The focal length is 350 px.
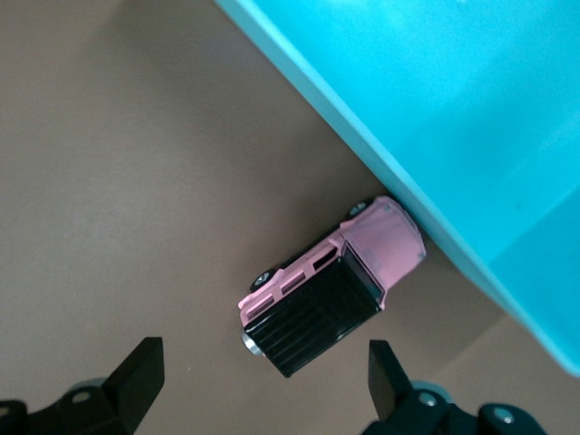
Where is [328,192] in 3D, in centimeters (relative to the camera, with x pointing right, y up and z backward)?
(2.4, 1.7, -23.3)

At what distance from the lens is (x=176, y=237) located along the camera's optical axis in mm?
235

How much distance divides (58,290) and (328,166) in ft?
0.666

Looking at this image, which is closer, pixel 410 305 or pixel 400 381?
pixel 400 381

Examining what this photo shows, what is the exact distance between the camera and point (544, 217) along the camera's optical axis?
23.2 centimetres

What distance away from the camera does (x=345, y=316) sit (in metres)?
0.193

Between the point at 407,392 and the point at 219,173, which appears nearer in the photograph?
the point at 407,392

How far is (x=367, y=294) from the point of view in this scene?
0.190 m

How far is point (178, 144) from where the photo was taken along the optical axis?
22.4cm

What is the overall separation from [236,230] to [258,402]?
0.133 metres

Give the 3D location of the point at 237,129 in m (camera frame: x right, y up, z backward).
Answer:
(-0.035, 0.057, -0.223)

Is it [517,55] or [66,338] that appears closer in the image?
[517,55]

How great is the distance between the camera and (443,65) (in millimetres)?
221

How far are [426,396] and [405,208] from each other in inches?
5.41

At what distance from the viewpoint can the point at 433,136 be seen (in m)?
0.229

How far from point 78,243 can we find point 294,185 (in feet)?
0.493

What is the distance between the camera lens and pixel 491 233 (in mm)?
242

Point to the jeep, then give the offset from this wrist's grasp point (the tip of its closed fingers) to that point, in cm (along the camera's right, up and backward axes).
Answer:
(330, 285), offset (3.1, 2.4, -2.6)
